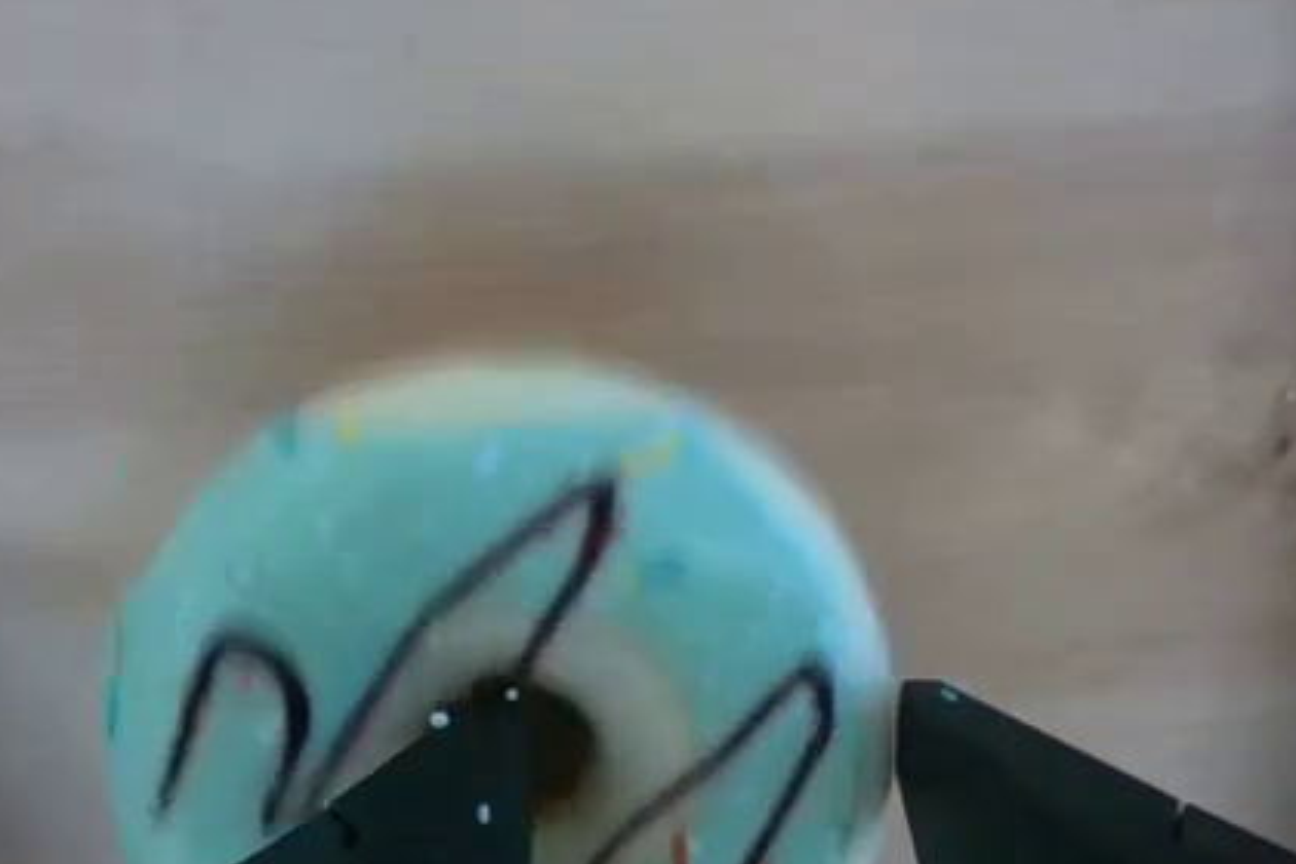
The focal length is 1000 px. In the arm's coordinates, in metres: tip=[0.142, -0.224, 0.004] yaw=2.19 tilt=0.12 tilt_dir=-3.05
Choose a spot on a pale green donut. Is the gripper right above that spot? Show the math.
Pale green donut: pixel (671, 624)
Going straight down, the gripper lands at: (713, 719)
Gap right in the picture ≈ -0.006 m
Gap up in the picture ≈ 0.014 m
Picture right, in the arm's axes = (cos(yaw), sin(yaw)) = (cos(2.19), sin(2.19)) = (-0.580, 0.814)
Picture up, in the arm's axes = (-sin(yaw), cos(yaw)) = (-0.814, -0.580)
Move = gap right * picture right + gap up * picture up = -0.006 * (-0.580, 0.814) + 0.014 * (-0.814, -0.580) = (-0.008, -0.013) m
New position = tip + move = (0.142, -0.224) + (-0.008, -0.013) = (0.134, -0.237) m
Distance to move = sqrt((-0.008)^2 + (-0.013)^2) = 0.015 m
Lined up (within 0.02 m)? 0.015 < 0.02, so yes
